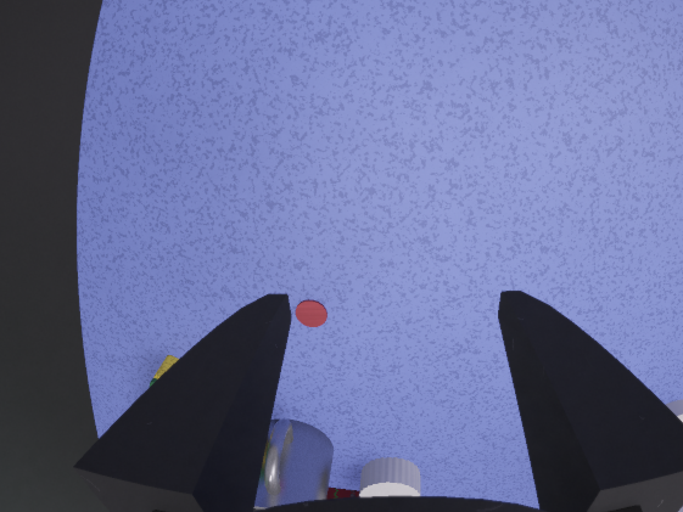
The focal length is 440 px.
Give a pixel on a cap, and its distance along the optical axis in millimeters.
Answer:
[390,478], 323 millimeters

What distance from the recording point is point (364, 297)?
0.269 m

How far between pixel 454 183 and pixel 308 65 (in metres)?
0.100

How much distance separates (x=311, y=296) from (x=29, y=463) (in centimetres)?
261.9

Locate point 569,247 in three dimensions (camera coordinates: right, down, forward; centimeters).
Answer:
(13.5, -0.5, 23.6)

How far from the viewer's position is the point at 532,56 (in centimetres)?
19.1

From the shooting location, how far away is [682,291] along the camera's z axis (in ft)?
0.782

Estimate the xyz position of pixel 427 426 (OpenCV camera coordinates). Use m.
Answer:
(0.065, 0.133, 0.319)

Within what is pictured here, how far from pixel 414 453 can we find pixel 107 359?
27.1 centimetres

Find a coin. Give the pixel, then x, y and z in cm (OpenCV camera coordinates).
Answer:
[311, 313], at (-2.0, 3.6, 27.8)

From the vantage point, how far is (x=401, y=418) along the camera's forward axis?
1.042 feet

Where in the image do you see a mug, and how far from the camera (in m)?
(296, 465), 0.295 m

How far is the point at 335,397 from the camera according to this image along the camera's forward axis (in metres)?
0.314

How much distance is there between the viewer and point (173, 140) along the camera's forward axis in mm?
237

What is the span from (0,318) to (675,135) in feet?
6.096

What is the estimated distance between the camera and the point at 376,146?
225 millimetres

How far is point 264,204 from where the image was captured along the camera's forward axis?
249mm
